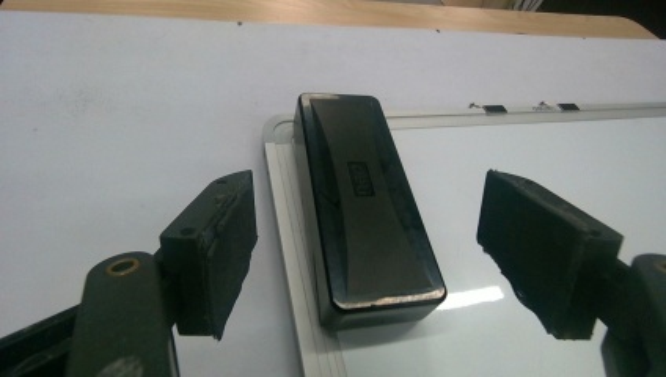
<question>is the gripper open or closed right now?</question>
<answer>the gripper is open, with a wide gap between its two fingers.</answer>
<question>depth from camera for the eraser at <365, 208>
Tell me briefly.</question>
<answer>Roughly 156 millimetres from the viewpoint.</answer>
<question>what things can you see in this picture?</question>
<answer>there's a black board eraser, a framed whiteboard, a white surface with a wooden edge, and two black gripper fingers.</answer>
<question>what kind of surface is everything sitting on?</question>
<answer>it's a plain white surface, with a light wood strip along the far edge.</answer>
